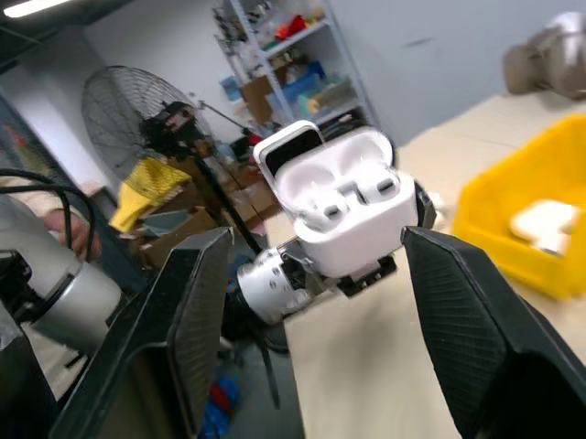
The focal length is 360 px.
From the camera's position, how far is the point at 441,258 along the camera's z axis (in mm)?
78

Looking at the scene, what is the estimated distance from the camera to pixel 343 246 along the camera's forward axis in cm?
17.8

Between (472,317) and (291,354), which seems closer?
(472,317)

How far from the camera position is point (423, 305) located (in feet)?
0.30

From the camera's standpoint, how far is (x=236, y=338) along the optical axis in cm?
32.4

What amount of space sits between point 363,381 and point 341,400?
2.5 centimetres

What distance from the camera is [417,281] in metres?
0.10

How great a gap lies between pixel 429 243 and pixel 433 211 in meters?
0.14

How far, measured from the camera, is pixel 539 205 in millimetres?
368

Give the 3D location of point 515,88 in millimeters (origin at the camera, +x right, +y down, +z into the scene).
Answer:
(471, -274, 745)

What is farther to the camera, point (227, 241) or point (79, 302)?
point (79, 302)

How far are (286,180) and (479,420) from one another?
15.3 cm

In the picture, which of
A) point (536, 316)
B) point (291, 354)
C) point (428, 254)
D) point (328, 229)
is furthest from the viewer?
point (291, 354)

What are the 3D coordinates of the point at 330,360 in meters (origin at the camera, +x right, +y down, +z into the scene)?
(0.042, 0.143, 0.363)

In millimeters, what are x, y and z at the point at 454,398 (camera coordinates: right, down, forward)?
(34, 36, 73)

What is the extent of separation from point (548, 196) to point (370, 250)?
0.30 meters

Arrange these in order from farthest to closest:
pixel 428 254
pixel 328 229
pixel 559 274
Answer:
pixel 559 274
pixel 328 229
pixel 428 254

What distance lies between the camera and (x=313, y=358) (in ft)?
1.23

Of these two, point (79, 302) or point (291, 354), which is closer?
point (79, 302)

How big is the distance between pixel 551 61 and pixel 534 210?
0.42 metres

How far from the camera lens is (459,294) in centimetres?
7.0

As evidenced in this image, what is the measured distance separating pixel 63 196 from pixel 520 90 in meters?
0.83

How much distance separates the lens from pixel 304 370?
369 millimetres
